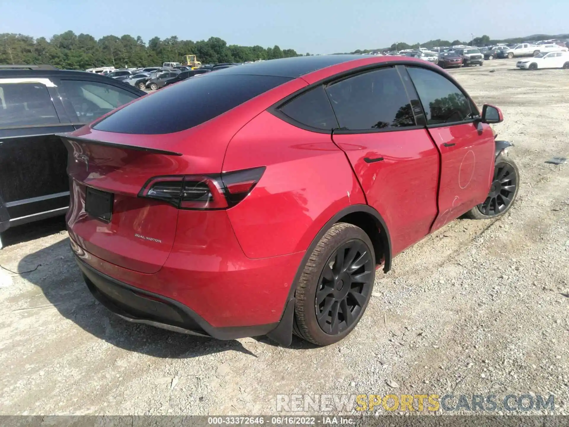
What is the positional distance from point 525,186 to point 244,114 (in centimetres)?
491

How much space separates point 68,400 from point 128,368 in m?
0.36

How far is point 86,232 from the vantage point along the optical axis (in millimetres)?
2449

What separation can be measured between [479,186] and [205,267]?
3016mm

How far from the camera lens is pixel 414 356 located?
255 centimetres

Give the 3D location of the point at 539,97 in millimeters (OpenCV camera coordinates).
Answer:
(9653, -4397, 15500)

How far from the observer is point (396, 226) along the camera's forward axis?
298 cm

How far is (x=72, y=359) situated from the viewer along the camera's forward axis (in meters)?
2.64

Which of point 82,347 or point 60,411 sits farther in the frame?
point 82,347

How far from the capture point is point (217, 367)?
8.30ft

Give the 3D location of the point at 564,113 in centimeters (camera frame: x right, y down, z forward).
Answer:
(782, -279, 1141)

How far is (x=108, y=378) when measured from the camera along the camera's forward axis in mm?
2469

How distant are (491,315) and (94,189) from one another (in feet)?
9.09

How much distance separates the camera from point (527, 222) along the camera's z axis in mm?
4449

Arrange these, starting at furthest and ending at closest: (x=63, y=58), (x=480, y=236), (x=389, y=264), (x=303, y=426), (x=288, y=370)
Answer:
1. (x=63, y=58)
2. (x=480, y=236)
3. (x=389, y=264)
4. (x=288, y=370)
5. (x=303, y=426)

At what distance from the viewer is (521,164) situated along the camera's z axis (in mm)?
6609

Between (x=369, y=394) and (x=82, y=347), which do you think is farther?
(x=82, y=347)

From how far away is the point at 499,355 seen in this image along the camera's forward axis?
2.52m

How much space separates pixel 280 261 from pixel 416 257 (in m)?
2.09

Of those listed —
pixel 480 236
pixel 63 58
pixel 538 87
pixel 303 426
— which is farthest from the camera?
pixel 63 58

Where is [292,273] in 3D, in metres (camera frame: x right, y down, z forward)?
(0.04, 0.32, 2.21)

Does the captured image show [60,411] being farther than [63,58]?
No

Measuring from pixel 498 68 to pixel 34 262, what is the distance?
41980 millimetres
